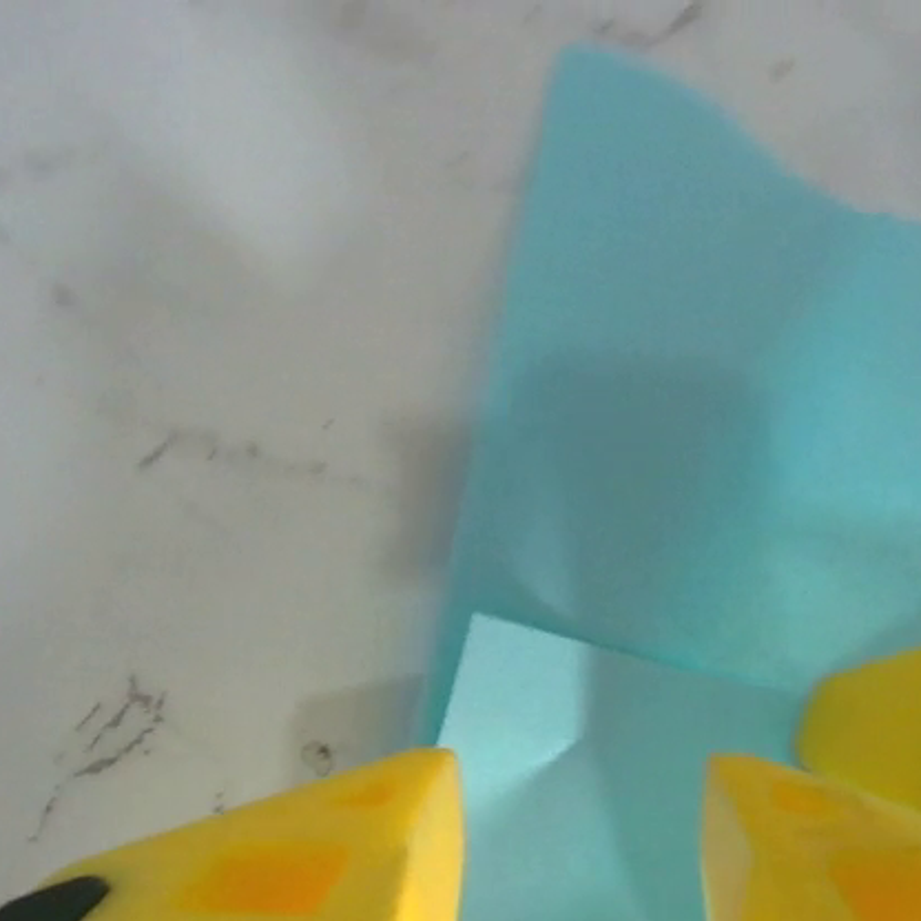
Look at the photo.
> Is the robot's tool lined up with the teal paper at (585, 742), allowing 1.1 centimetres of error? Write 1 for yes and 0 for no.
0
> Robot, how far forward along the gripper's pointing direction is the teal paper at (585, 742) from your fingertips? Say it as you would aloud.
three centimetres
